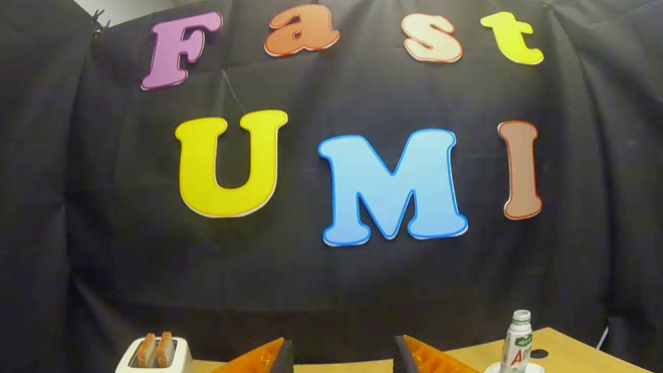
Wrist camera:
Q: What's the straight distance from pixel 267,197 over to pixel 169,55 (m)? Tell me briefly.
A: 0.669 meters or so.
Q: hey which is further back, pixel 267,197 or pixel 547,4
Tell me briefly.
A: Pixel 547,4 is deeper.
Q: Quick one: depth of pixel 210,24 (m)? Tell me briefly.
A: Roughly 0.965 meters.
Q: Would pixel 118,372 be more than 0.2 meters from the camera in this shot? (Y/N)
A: Y
Q: how far apart pixel 210,24 and pixel 547,4
Report lengths in m. Tell me briefly.
A: ~1.475 meters
Q: How far do you reckon pixel 613,77 is from pixel 118,372 (m)? Tell me briefly.
A: About 1.713 meters.
